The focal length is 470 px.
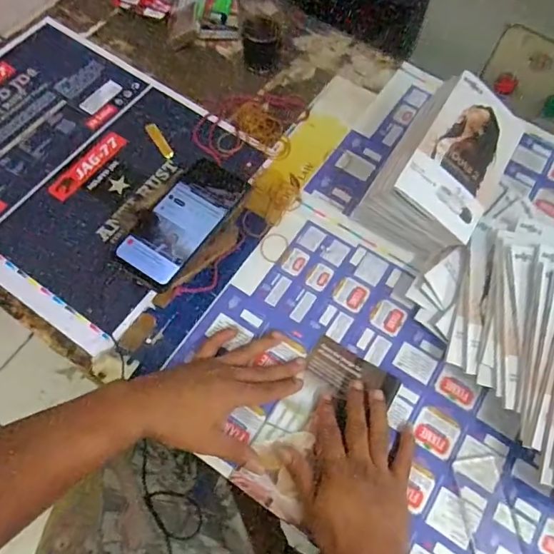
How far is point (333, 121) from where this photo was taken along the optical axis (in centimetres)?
64.4

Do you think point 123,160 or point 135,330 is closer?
point 135,330

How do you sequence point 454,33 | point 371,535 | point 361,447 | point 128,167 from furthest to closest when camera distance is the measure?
point 454,33 → point 128,167 → point 361,447 → point 371,535

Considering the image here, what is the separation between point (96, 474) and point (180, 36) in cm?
58.1

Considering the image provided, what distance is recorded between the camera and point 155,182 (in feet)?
1.946

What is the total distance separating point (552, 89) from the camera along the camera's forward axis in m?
0.662

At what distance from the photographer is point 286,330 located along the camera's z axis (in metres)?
0.525

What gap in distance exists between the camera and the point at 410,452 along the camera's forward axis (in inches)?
18.46

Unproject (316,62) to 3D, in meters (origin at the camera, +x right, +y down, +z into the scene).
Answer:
(0.059, -0.320, 0.705)

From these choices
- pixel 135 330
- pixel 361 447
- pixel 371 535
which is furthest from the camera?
pixel 135 330

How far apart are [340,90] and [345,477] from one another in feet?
1.649

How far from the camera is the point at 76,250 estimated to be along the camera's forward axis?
55.9cm

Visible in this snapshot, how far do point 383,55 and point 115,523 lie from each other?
2.286 feet

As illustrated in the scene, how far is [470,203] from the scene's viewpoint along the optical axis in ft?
1.644

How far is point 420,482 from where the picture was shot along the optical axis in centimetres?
46.7

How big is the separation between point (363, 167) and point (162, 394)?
15.02 inches

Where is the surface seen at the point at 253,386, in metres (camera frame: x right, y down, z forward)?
(-0.023, 0.108, 0.465)

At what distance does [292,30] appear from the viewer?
0.727 m

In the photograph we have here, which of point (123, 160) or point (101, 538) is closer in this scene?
point (101, 538)

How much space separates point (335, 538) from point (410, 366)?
192mm

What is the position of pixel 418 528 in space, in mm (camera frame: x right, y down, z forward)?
(135, 240, 451)

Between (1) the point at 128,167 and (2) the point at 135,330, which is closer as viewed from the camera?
(2) the point at 135,330

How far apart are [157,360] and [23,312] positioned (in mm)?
158
